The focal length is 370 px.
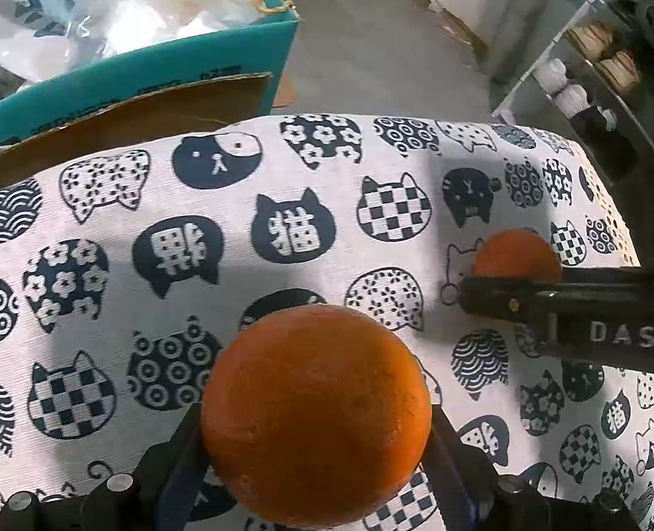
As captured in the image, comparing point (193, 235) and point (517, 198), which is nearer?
point (193, 235)

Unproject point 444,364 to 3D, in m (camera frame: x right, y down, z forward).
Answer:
(0.058, 0.048, 0.171)

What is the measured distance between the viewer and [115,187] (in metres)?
0.136

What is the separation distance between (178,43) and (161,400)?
0.811ft

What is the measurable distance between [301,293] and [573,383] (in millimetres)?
180

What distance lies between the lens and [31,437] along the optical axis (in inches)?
3.92

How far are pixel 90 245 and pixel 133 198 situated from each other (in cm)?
2.7

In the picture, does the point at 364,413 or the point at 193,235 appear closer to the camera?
the point at 364,413

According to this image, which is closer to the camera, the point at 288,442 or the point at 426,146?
the point at 288,442

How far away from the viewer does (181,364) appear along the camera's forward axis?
134 millimetres

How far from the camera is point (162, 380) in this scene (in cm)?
12.9

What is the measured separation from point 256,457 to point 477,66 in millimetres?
1424

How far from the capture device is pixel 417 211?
0.183m

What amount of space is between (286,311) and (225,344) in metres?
0.056

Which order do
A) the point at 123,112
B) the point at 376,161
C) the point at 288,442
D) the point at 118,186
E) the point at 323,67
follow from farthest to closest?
the point at 323,67
the point at 123,112
the point at 376,161
the point at 118,186
the point at 288,442

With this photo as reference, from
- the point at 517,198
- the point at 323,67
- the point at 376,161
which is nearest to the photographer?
the point at 376,161

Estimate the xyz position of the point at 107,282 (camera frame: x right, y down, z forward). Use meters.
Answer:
(-0.088, 0.004, 0.131)

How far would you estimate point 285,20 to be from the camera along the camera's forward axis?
0.270 metres

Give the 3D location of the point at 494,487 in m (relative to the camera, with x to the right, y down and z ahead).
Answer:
(0.038, 0.048, 0.066)

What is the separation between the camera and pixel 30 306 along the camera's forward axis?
0.379 feet

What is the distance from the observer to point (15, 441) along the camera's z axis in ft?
0.313

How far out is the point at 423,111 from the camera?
864 mm

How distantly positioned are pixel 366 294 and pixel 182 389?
0.299 feet
